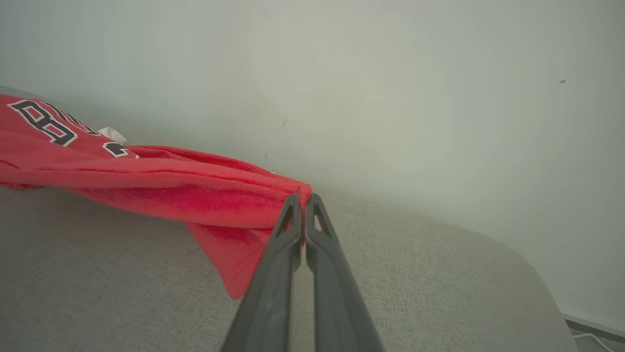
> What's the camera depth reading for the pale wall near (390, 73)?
35.4 cm
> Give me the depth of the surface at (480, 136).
37.7 cm
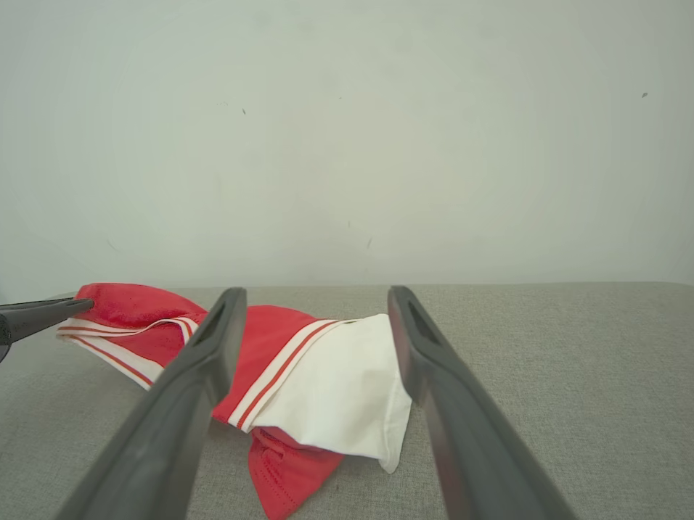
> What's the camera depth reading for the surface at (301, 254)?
66.2 cm
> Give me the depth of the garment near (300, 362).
26.6 cm
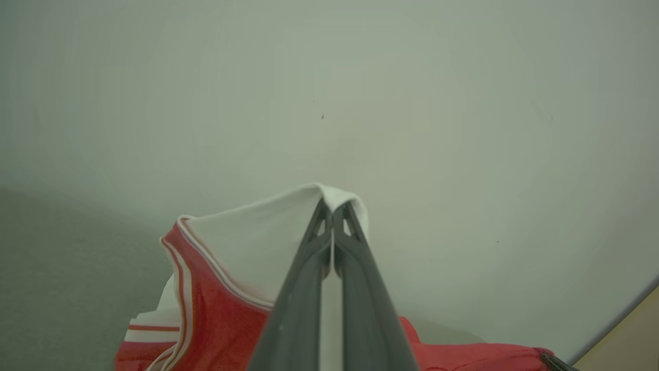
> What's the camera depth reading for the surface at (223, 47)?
38.2 cm
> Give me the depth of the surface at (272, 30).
38.4 cm
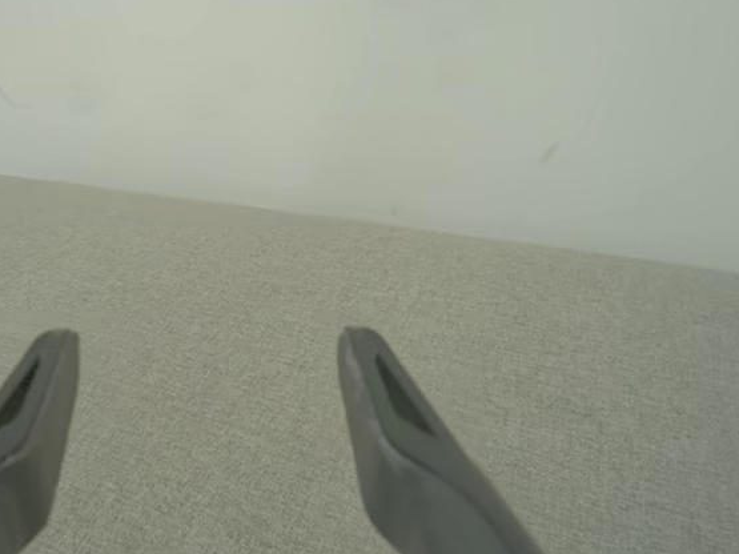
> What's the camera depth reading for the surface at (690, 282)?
39.2 cm
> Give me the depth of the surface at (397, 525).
8.5 cm
